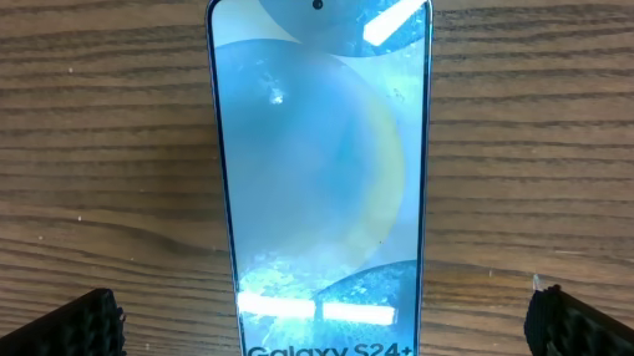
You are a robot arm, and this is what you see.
[request] Work out which of point (36, 32) and point (28, 280) is closer to the camera.
[reply] point (36, 32)
[request] For this image, determine the depth of point (465, 223). Report lengths in cm. Number only.
[reply] 16.4
[request] What's the camera depth reading for point (386, 136) in cm? Number only.
[reply] 14.4
[request] Depth reading at point (239, 89) in cm? Number only.
[reply] 13.9
